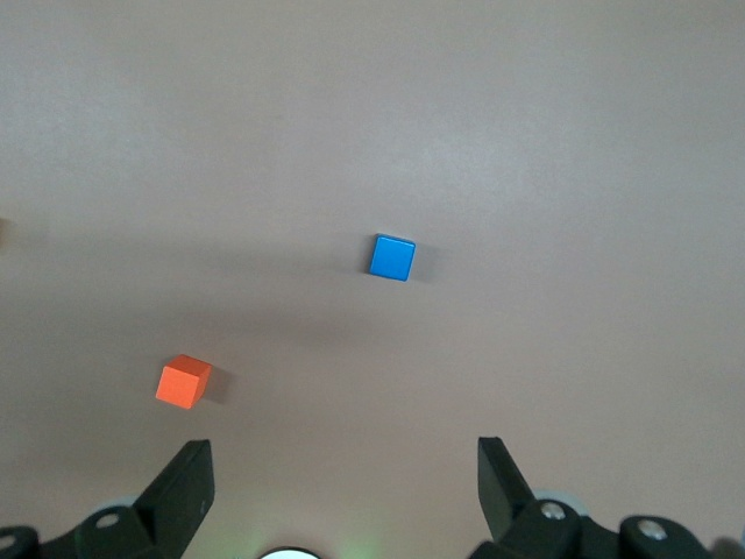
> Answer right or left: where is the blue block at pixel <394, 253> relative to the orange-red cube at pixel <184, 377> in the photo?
Right.
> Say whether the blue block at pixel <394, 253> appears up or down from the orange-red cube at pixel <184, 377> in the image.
Up.
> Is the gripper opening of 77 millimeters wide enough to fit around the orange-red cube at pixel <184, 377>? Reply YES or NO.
YES.
